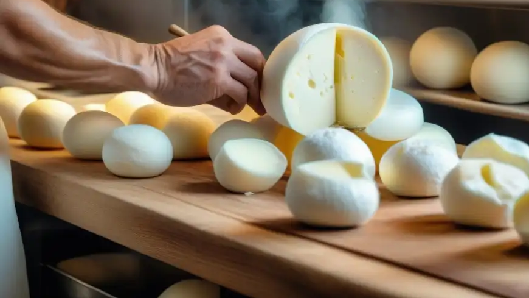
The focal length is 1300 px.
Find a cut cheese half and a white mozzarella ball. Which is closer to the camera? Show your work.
Cut cheese half: pixel (327, 78), depth ≈ 151.5 cm
White mozzarella ball: pixel (332, 194), depth ≈ 124.2 cm
Depths: 124.2 < 151.5
Closer: white mozzarella ball
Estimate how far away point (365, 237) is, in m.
1.24
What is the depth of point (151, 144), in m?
1.45
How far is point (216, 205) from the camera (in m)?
1.35
